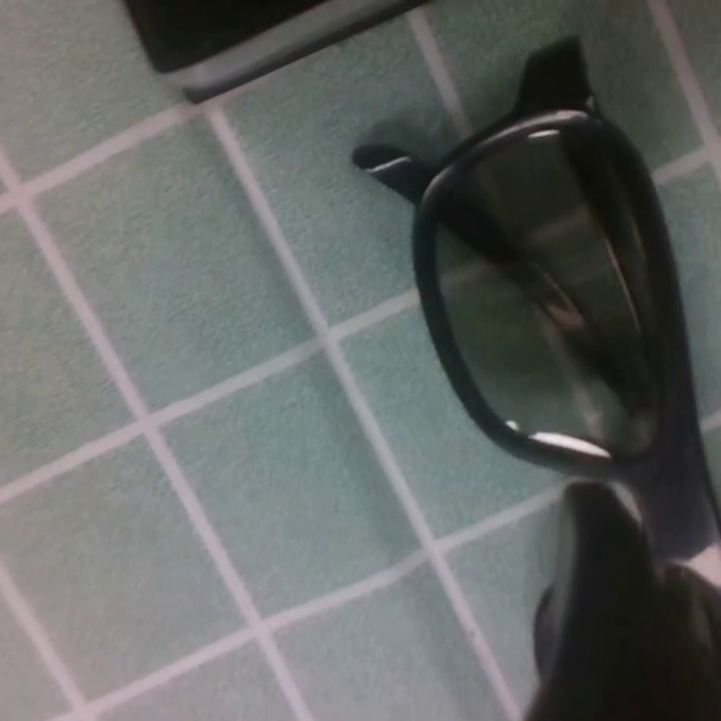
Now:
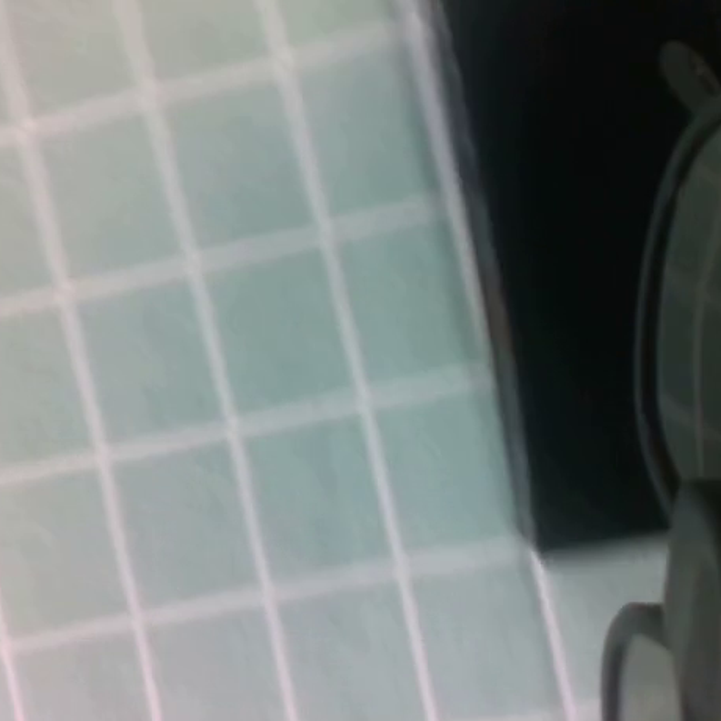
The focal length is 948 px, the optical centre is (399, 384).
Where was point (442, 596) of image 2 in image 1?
[88, 216]
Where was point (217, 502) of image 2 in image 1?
out of view
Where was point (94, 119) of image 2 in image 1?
out of view
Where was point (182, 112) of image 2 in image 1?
out of view
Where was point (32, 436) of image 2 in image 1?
out of view
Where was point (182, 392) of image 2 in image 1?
out of view
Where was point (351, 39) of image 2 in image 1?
out of view
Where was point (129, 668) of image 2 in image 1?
out of view
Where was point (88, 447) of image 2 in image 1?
out of view
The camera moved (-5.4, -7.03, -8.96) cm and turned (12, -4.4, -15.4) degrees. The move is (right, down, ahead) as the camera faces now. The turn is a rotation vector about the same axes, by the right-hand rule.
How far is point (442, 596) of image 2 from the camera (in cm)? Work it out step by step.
In image 1: (88, 216)
Lens distortion: small
Without the rotation = (88, 216) rotated by (-12, 4.4, 15.4) degrees = (199, 352)
Disparity in y = 352 - 596 = -244 px
Pixels from centre = 352 - 384 = -32 px
Depth = (focal length · move down - pixels from centre · move ahead) / disparity = (948 · (-7.03) - (-32) · (-8.96)) / (-244) = (-6664.44 - 286.72) / (-244) = -6951.16 / (-244) = 28.5 cm
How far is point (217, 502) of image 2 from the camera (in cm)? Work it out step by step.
In image 1: out of view, so can't triangulate
Depth by eye ≈ 29.3 cm
